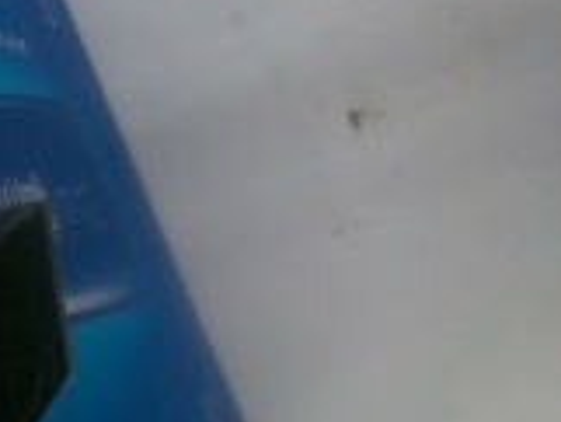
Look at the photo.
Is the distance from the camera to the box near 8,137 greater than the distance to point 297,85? no
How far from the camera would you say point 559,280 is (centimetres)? 27.5 centimetres
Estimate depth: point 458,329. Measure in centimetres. 28.1 centimetres
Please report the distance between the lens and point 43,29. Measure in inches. 10.0 inches
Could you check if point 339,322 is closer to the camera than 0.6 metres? yes
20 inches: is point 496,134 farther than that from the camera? no
